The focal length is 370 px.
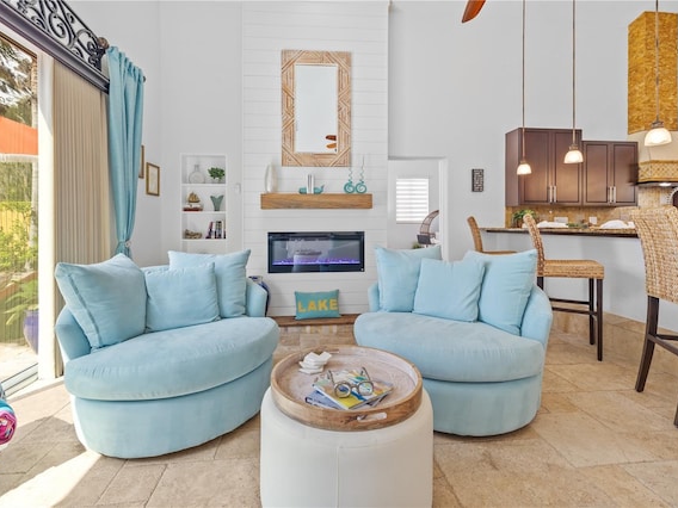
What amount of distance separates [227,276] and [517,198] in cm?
395

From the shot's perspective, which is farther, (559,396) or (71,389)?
(559,396)

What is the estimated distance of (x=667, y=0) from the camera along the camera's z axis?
5002 mm

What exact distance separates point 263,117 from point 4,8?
256 cm

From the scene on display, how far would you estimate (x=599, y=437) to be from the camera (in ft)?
6.19

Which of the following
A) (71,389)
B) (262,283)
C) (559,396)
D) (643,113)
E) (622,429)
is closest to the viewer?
(71,389)

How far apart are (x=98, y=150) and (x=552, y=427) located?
364cm

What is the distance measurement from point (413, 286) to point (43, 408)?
7.87 feet

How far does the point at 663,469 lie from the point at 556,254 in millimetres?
2488

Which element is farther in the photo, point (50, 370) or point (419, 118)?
point (419, 118)

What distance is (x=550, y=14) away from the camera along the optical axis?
498 centimetres

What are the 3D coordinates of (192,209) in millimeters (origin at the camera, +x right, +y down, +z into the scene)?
(-1809, -555, 4519)

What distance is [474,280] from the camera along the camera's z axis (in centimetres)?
236

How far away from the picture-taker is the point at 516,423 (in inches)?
74.3

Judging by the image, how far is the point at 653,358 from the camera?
9.07 ft

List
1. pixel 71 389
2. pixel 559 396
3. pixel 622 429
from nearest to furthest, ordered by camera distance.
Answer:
pixel 71 389
pixel 622 429
pixel 559 396

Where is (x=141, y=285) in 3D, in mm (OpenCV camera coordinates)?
(-1161, 185, 2142)

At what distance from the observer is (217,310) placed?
7.71ft

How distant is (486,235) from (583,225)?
1187mm

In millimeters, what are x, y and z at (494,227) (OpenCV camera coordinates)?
(2089, -364, 5030)

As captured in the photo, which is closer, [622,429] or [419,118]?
[622,429]

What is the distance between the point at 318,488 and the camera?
1161mm

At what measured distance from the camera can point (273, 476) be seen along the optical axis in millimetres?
1258
